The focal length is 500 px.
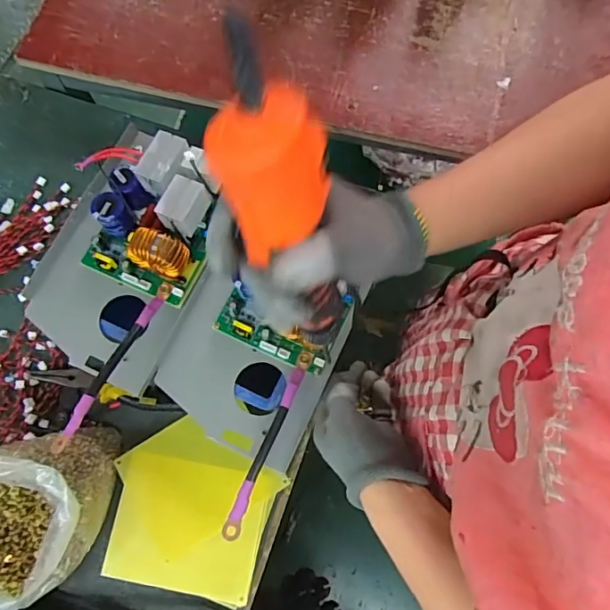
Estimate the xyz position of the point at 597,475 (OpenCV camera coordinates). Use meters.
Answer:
(0.108, 0.063, 0.184)

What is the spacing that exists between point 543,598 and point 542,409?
77 mm

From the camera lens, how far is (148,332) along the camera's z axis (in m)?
0.53

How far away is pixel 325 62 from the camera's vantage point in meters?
0.65

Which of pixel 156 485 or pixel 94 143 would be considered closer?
pixel 156 485

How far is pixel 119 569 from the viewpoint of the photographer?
50.9 cm

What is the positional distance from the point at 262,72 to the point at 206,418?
44.5cm

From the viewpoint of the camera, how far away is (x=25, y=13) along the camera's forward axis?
5.460 feet

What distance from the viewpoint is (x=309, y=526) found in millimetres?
1239

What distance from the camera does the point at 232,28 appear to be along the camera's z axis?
0.66 meters

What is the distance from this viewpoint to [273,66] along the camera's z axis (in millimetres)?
649

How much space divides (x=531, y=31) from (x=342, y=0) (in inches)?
10.02

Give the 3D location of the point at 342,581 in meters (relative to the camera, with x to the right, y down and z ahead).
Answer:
(0.090, 0.658, 1.189)

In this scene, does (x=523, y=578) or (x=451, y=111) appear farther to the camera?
(x=451, y=111)

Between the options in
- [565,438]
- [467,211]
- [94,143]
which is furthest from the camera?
[94,143]

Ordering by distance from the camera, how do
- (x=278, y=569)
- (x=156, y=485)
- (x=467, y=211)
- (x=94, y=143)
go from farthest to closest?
(x=278, y=569) > (x=94, y=143) > (x=156, y=485) > (x=467, y=211)

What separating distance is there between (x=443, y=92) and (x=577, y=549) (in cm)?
58.2

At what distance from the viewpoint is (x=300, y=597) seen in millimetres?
802

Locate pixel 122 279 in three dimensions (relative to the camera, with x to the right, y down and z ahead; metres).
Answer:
(-0.194, -0.027, 0.531)

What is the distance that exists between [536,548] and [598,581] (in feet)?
0.15

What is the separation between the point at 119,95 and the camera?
0.69 m

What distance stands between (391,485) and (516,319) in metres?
0.16

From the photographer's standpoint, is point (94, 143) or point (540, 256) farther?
point (94, 143)
